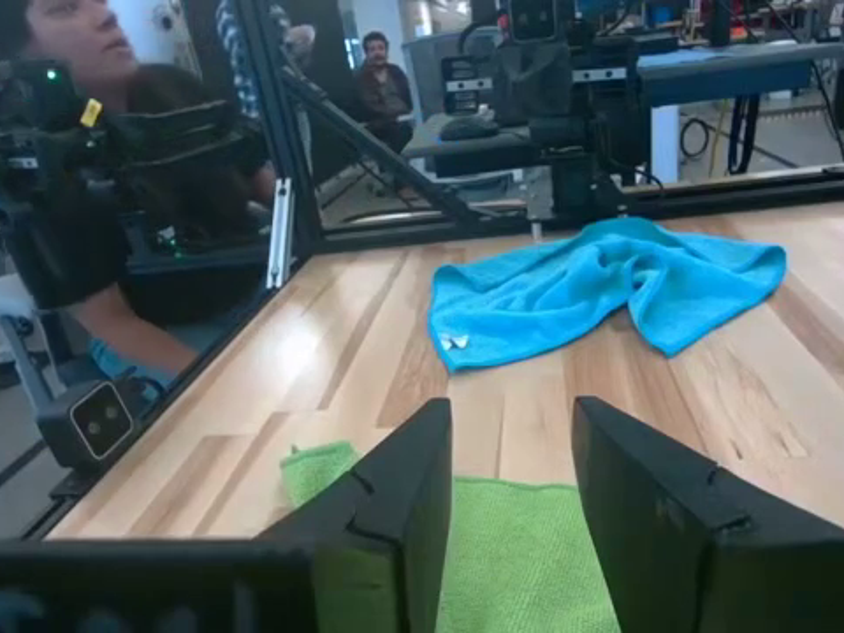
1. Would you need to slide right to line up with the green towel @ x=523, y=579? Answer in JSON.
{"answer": true}
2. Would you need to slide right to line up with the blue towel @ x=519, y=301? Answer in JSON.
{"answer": true}
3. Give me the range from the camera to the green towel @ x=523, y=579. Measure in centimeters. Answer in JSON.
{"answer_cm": 26.9}
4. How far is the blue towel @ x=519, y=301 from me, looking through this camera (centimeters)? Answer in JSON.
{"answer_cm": 51.0}
